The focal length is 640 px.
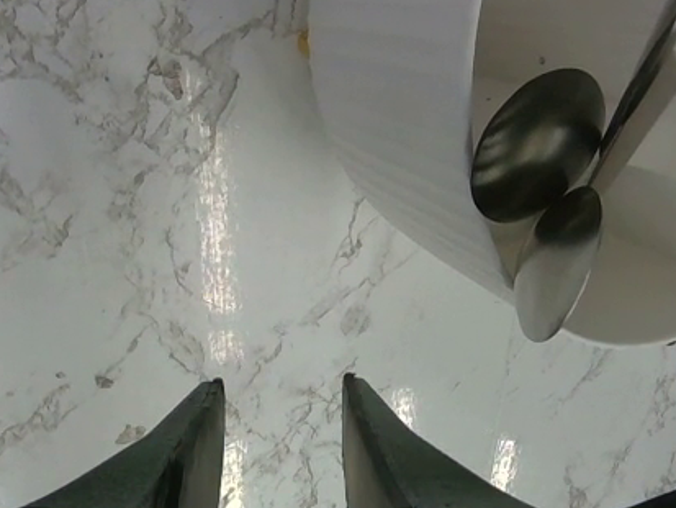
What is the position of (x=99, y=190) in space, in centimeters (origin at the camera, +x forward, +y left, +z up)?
(18.7, 7.1, 1.9)

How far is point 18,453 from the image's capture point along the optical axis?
0.203 m

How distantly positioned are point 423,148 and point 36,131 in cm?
10.8

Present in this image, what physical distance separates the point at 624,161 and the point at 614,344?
0.182ft

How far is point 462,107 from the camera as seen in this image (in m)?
0.118

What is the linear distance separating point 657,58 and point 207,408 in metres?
0.089

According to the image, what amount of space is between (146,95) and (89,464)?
12.9 cm

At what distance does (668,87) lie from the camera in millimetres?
90

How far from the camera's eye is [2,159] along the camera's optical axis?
0.172 m

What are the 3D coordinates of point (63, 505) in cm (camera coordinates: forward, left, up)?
(7.2, 3.3, -3.0)

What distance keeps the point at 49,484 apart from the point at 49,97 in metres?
0.131

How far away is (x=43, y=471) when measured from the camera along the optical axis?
0.687ft

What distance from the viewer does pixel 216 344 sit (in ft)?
0.733

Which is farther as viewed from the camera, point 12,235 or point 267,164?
point 267,164

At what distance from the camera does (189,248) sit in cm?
20.6

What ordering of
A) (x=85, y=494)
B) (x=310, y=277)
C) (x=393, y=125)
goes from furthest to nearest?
(x=310, y=277) → (x=393, y=125) → (x=85, y=494)

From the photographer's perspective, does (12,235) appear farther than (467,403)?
No

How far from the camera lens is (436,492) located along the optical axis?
0.083m

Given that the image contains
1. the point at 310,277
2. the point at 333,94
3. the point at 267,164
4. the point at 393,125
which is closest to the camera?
the point at 393,125

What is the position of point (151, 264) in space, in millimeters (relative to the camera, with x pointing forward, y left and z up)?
(202, 60, -3)

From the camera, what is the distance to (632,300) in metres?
0.184

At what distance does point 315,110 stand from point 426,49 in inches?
3.55
